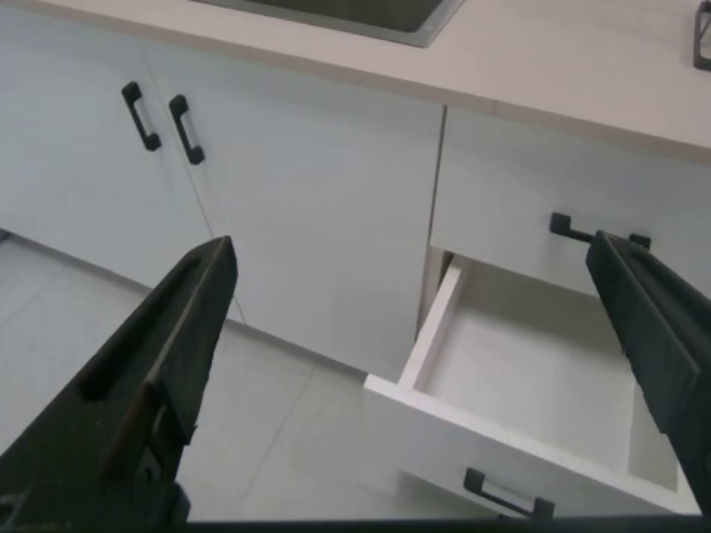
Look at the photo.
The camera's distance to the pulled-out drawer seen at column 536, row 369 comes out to 0.691 m.
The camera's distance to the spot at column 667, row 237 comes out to 0.464 m.
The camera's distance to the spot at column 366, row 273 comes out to 0.705 m.
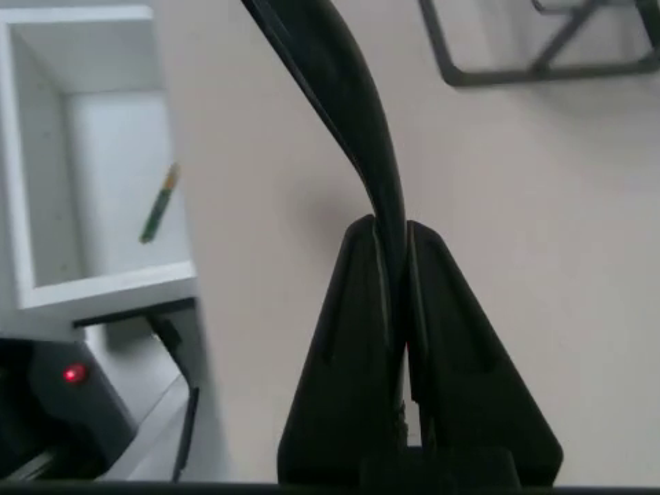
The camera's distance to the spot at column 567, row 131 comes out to 0.260 m.
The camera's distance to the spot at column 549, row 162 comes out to 0.252 m.
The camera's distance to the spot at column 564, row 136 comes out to 0.258 m.
